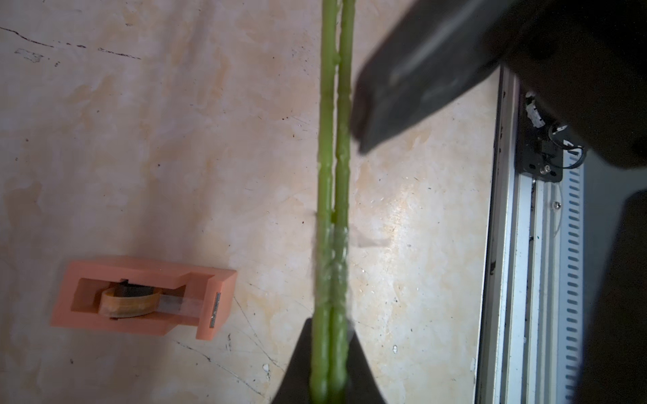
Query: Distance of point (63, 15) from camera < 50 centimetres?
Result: Yes.
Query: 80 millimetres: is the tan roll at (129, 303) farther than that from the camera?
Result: Yes.
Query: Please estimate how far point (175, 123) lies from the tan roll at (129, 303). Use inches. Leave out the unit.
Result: 6.8
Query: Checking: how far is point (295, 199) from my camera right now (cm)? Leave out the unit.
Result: 26.2
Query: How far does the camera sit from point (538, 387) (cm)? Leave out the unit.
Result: 27.8
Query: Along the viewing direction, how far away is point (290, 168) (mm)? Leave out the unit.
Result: 265
